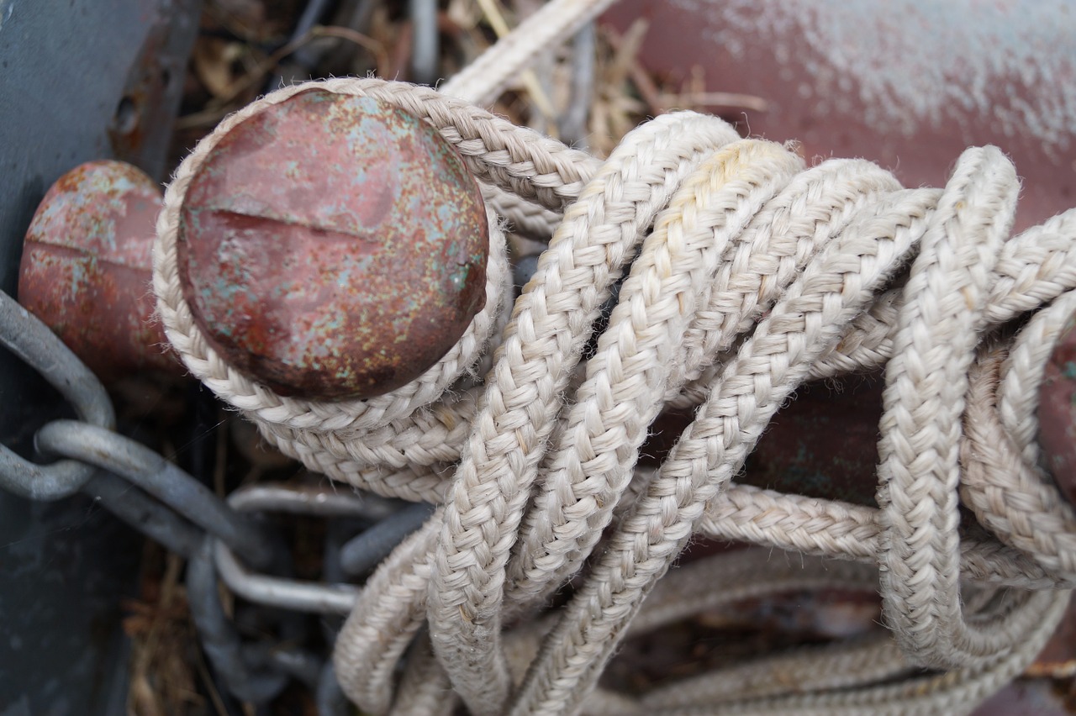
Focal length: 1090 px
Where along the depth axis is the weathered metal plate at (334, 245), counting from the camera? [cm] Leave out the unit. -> 28.5
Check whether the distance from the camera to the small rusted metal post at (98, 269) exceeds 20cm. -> Yes
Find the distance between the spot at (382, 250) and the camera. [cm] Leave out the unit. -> 28.8
